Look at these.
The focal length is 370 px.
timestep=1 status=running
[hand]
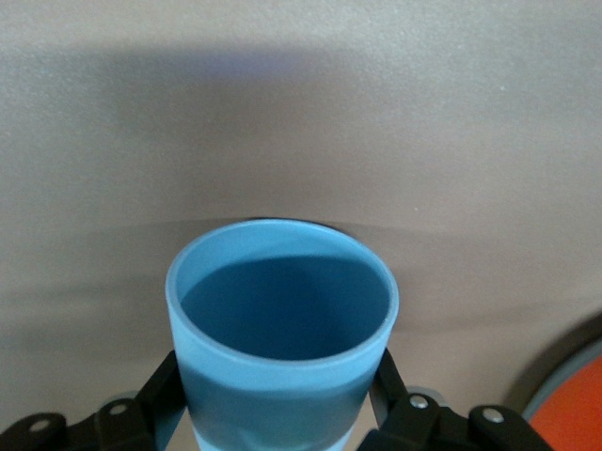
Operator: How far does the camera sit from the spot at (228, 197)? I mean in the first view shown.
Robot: Approx. 5.8 in
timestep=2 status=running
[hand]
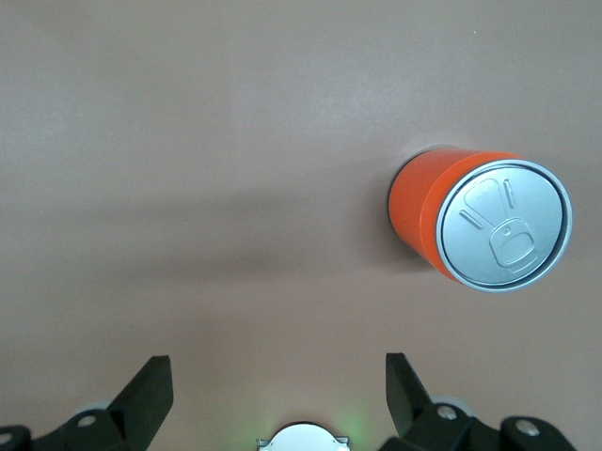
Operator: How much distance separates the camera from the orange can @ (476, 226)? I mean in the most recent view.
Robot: Approx. 17.1 in
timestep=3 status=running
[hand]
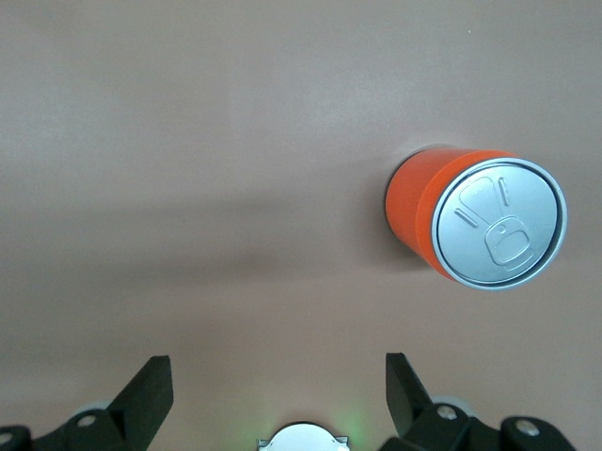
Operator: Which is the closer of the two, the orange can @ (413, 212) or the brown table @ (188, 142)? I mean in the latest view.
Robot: The orange can
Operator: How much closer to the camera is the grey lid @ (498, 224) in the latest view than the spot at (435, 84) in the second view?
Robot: 5.9 in
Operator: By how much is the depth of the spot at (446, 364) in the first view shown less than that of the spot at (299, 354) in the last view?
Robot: 20.3 in
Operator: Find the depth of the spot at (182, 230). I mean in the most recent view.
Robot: Approx. 25.4 in
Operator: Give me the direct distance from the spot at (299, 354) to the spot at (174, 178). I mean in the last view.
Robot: Approx. 15.8 in
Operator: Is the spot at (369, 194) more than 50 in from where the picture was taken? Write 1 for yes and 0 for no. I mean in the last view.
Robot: 0
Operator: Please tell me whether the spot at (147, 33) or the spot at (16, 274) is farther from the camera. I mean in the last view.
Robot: The spot at (16, 274)
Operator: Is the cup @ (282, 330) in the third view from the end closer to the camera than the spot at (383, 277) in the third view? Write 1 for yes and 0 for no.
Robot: 1
